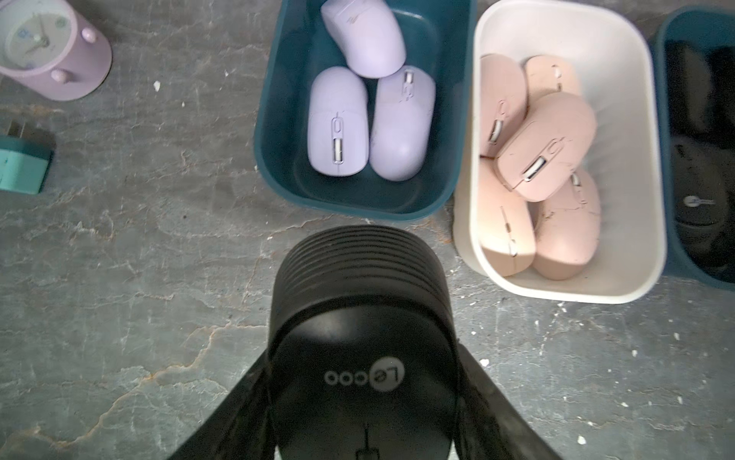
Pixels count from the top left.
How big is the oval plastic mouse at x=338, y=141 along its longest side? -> At its longest, the oval plastic mouse at x=338, y=141 measures roughly 99 millimeters.
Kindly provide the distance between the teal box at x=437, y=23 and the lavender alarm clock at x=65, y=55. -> The direct distance between the teal box at x=437, y=23 and the lavender alarm clock at x=65, y=55 works out to 361 millimeters.
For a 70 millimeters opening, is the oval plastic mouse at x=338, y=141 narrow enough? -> Yep
